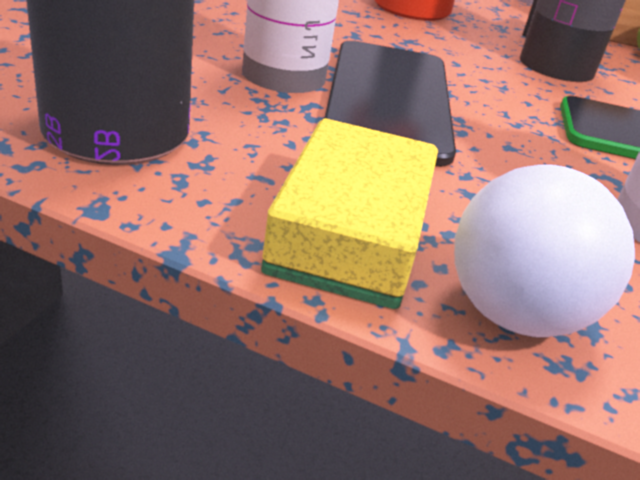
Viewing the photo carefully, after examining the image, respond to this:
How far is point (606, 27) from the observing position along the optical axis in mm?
497

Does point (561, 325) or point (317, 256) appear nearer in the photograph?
point (561, 325)

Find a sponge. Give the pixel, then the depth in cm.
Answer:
(351, 213), 26.7 cm

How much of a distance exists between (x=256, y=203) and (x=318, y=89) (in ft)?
0.47

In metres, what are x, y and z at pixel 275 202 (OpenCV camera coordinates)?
(-0.017, -0.015, 0.267)

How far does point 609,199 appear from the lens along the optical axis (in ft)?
0.80

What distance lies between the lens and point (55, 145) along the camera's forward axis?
326 millimetres

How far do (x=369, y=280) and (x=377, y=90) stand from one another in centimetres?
19.6

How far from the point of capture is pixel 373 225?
10.35 inches

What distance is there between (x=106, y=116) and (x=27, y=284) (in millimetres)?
1181

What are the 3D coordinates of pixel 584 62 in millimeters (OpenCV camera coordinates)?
(198, -133, 510)

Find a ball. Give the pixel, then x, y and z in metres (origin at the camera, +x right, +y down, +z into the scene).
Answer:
(544, 250), at (0.076, 0.004, 0.232)

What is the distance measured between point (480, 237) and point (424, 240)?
7.1 cm

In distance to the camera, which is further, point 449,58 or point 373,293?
point 449,58

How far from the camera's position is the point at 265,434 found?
1282 millimetres

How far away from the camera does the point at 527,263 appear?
0.769ft

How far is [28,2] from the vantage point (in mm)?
297

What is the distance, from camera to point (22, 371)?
1.32 metres

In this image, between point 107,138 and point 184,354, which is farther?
point 184,354
